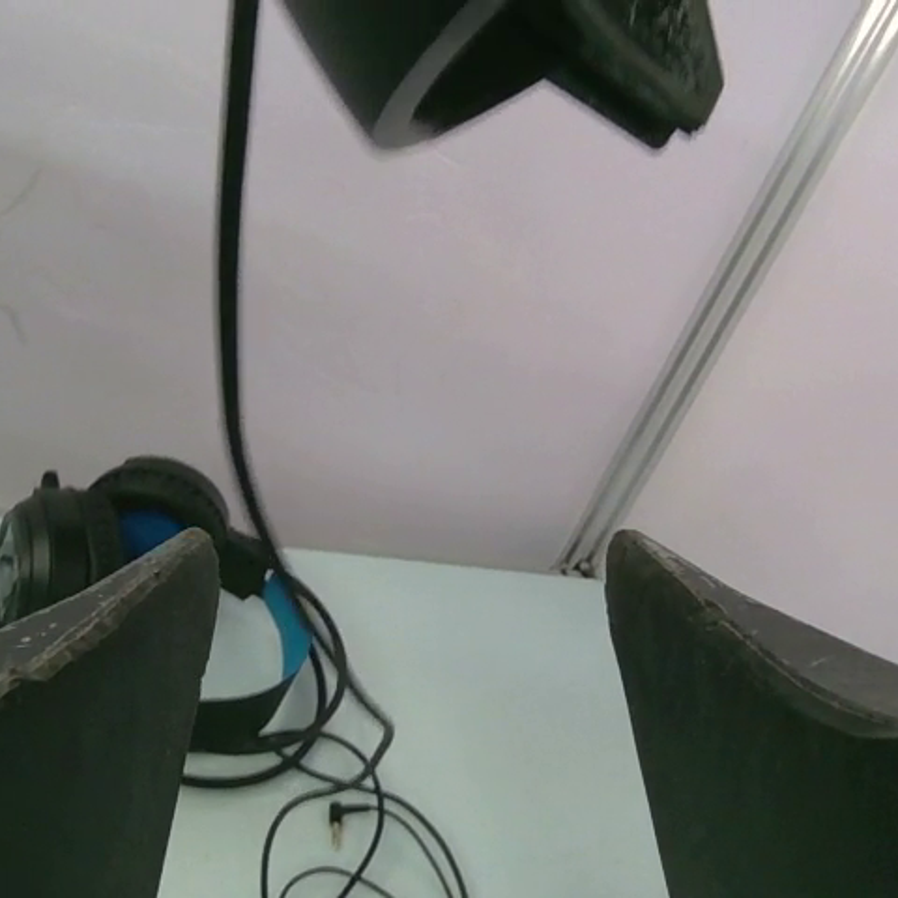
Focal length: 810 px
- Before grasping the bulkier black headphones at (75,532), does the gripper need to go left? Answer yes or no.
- yes
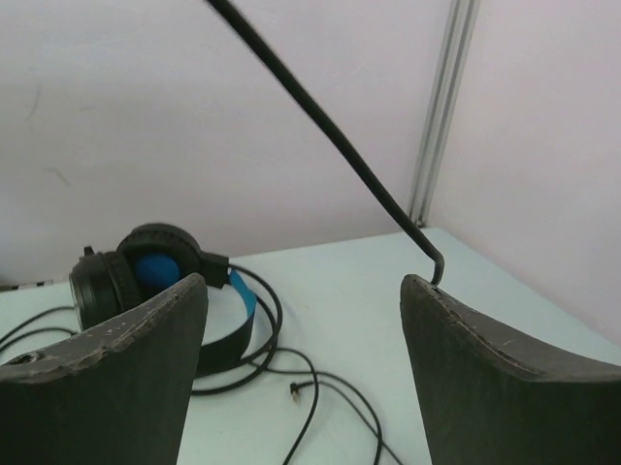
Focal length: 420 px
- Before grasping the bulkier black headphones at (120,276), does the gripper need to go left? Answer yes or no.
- yes
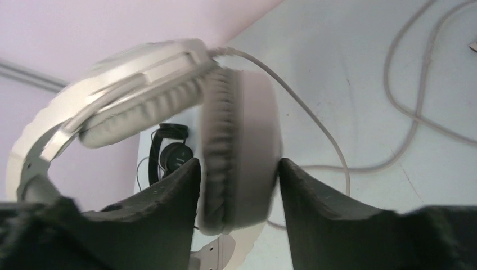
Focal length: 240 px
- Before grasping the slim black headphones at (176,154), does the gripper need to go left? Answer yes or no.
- yes
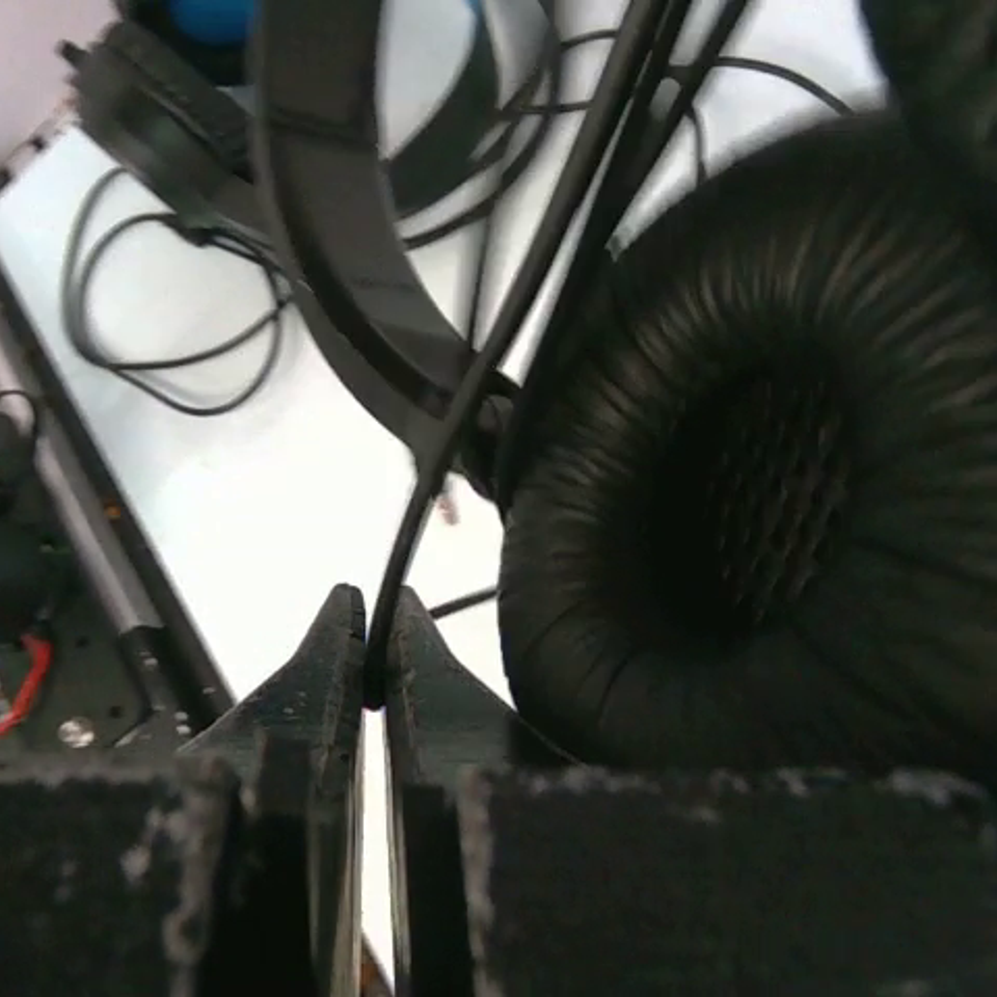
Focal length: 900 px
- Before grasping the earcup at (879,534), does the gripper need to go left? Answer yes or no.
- no
